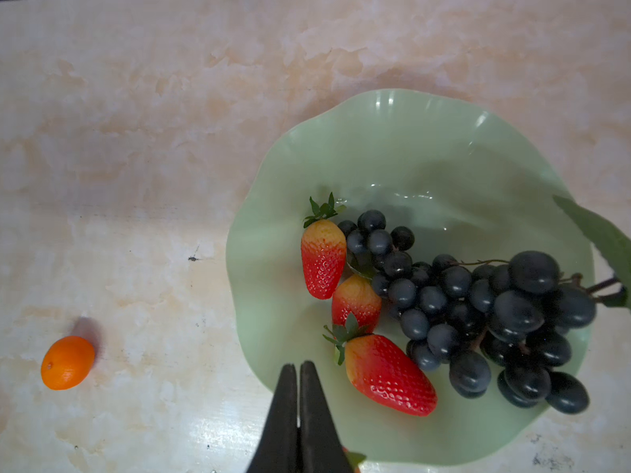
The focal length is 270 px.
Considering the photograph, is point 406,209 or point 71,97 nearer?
point 406,209

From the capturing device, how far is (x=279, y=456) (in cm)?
6.0

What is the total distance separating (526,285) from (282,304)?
15.1cm

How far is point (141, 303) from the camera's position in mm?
259

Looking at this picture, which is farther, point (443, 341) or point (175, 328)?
point (175, 328)

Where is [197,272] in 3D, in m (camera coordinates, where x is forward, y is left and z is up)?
(0.256, 0.116, -0.033)

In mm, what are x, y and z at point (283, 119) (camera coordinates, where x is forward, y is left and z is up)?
(260, 33, 109)

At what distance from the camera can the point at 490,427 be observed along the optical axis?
16.9cm

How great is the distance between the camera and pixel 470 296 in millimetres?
169

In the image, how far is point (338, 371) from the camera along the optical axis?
0.205 metres

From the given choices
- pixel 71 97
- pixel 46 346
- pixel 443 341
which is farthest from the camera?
pixel 71 97

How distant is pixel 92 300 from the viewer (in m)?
0.265

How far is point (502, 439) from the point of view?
165 millimetres

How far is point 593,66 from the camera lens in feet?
0.773

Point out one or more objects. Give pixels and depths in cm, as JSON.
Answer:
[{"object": "fruit bowl", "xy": [402, 135], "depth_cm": 20.1}]

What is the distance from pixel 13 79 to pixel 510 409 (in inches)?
22.57

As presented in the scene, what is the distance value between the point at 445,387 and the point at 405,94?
0.606 ft

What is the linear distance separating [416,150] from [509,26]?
6.15 inches
